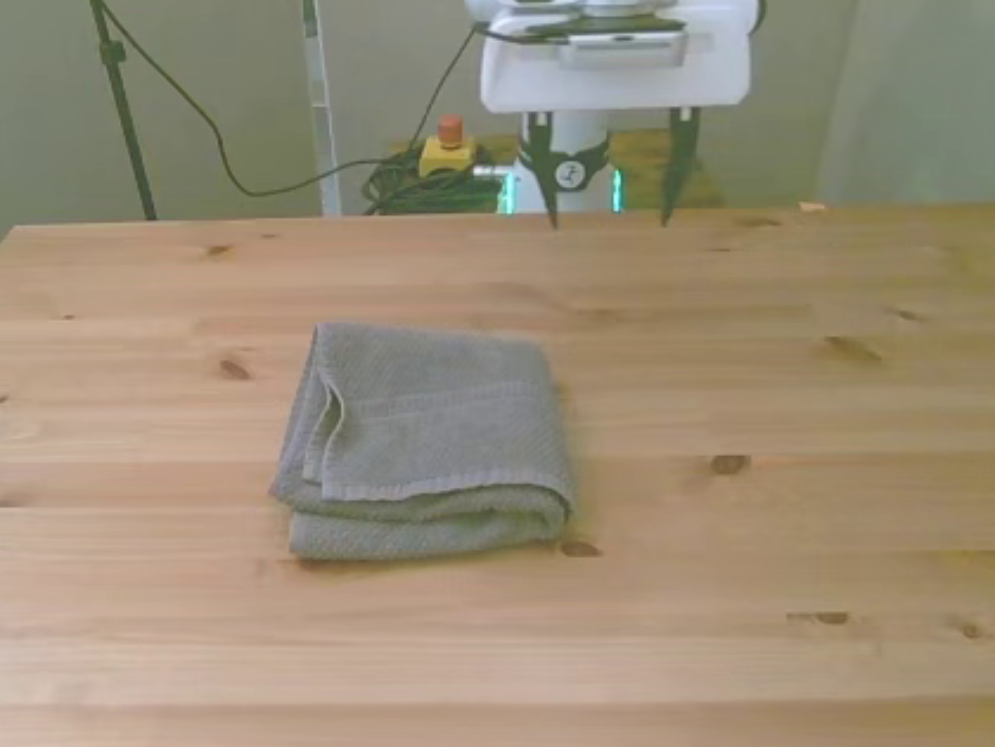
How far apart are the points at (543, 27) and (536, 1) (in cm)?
2.1
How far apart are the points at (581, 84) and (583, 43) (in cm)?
2.9
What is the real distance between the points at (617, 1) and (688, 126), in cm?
12.0
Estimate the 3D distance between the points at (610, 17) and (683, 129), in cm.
10.8
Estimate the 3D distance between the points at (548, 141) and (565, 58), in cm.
6.6
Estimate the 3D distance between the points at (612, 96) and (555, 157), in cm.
6.5
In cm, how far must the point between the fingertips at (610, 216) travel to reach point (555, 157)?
7.1
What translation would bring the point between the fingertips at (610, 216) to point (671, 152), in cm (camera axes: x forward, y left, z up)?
-3.8, -4.0, 4.6
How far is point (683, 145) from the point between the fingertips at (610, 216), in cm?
8.2
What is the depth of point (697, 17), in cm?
66.9
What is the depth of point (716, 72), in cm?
68.4
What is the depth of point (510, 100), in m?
0.71
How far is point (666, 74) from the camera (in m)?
0.69
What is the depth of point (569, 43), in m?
0.69
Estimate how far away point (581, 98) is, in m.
0.70
